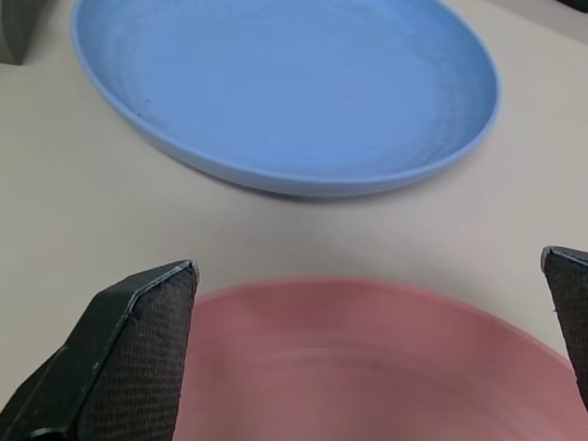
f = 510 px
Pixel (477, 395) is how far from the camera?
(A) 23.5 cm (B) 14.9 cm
B
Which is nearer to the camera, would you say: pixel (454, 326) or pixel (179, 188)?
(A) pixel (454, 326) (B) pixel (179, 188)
A
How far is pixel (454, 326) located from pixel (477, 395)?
2.2 cm.
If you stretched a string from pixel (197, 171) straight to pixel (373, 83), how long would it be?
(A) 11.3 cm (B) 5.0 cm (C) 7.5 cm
A
